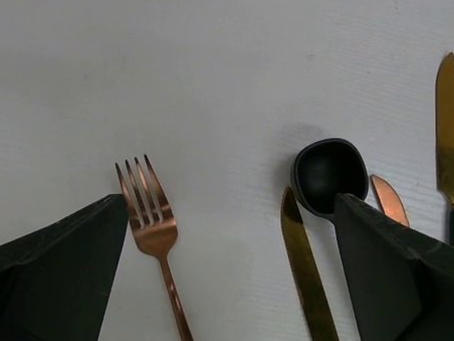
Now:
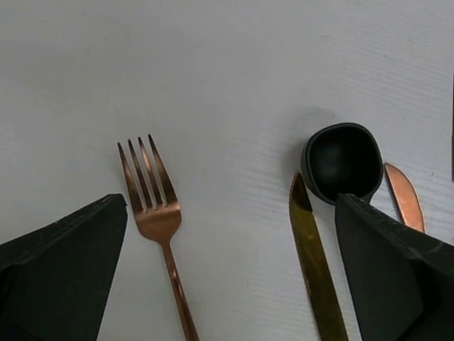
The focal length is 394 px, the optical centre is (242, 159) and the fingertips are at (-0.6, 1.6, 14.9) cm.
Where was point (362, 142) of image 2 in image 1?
[347, 156]
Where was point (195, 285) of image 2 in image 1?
[192, 298]
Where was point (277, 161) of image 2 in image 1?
[268, 176]
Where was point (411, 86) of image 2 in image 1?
[394, 100]
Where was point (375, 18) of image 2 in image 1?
[358, 37]
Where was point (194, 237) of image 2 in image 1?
[190, 251]
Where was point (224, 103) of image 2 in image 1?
[216, 121]
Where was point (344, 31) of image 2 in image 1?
[329, 50]
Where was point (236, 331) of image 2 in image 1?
out of view
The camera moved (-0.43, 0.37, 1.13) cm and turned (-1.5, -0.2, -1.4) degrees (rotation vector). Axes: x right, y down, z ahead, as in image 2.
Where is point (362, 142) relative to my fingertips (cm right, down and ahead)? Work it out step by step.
Same point in image 1: (347, 156)
Lens distortion: small
With the camera's turn undone = (347, 156) rotated by (1.5, 0.2, 1.4) degrees = (349, 148)
Disparity in x = 349 - 362 = -13 px
Pixels from centre = 349 - 242 = 107 px
Depth = (focal length × move right - pixels from centre × move ahead) / disparity = (394 × (-0.43) - 107 × 1.13) / (-13) = (-169.42 - 120.91) / (-13) = -290.33 / (-13) = 22.3 cm
Right of the camera = (x - centre x) × depth / focal length = (362 - 242) × 22.3 / 394 = 6.8 cm
Down from the camera = (y - centre y) × depth / focal length = (142 - 159) × 22.3 / 394 = -1.0 cm
From the fingertips = (right, down, depth) - fingertips = (6.8, -1.0, 22.3) - (-0.6, 1.6, 14.9) = (7.4, -2.6, 7.4) cm
Would the fingertips close on that exact spot? no
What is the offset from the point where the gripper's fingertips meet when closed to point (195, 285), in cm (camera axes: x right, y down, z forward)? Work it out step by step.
Same point in image 1: (192, 298)
Lens distortion: small
With the camera's turn undone = (192, 298) rotated by (1.5, 0.2, 1.4) degrees = (191, 285)
Disparity in x = 191 - 195 = -4 px, too small to triangulate
Depth ≈ 22.9 cm
Right of the camera = (x - centre x) × depth / focal length = (195 - 242) × 22.9 / 394 = -2.7 cm
Down from the camera = (y - centre y) × depth / focal length = (285 - 159) × 22.9 / 394 = 7.3 cm
From the fingertips = (right, down, depth) - fingertips = (-2.7, 7.3, 22.9) - (-0.6, 1.6, 14.9) = (-2.1, 5.7, 8.0) cm
Would the fingertips close on that exact spot? no
